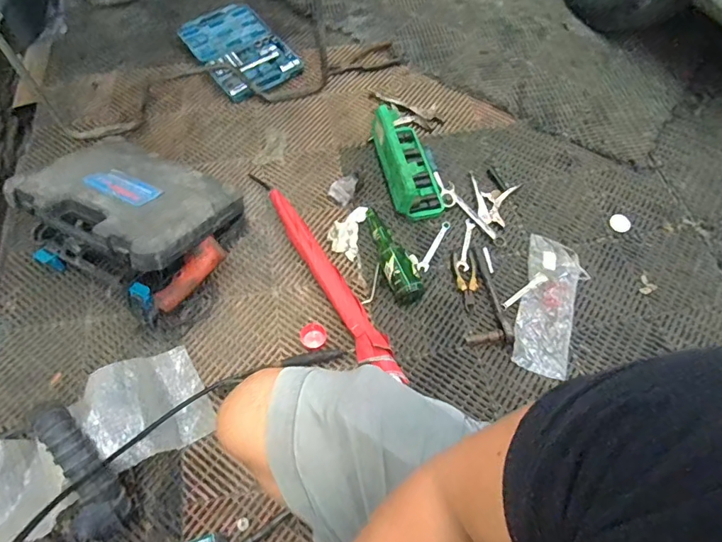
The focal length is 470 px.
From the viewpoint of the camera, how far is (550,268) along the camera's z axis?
1073mm

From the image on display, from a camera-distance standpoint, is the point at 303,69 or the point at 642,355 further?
the point at 303,69

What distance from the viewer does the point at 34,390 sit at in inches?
37.19

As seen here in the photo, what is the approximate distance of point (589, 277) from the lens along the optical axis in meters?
1.073

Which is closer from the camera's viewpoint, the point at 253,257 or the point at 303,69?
the point at 253,257

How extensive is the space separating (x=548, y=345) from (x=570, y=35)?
3.263 ft

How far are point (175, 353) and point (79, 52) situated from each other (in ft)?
3.552

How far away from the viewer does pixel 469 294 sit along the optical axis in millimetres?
1040

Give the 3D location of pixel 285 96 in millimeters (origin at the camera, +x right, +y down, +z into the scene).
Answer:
(-219, -506, 1363)

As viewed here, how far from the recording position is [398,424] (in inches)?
20.50

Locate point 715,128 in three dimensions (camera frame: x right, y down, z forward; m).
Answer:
(0.985, -0.395, 1.309)

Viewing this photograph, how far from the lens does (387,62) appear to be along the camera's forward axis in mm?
1400

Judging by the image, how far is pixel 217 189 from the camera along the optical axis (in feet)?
3.343

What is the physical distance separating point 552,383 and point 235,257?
74.1 centimetres

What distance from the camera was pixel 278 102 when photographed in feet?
4.393

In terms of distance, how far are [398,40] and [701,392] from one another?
120.6cm

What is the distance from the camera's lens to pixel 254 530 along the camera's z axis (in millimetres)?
827

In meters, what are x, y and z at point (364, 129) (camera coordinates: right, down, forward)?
(0.009, -0.392, 1.304)

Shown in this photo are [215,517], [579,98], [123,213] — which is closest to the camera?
[215,517]

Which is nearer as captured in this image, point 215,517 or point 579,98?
point 215,517

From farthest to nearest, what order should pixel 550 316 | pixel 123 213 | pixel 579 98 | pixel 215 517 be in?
pixel 579 98 > pixel 550 316 > pixel 123 213 > pixel 215 517

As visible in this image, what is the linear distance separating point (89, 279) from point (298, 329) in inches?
19.25

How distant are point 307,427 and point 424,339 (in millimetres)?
527
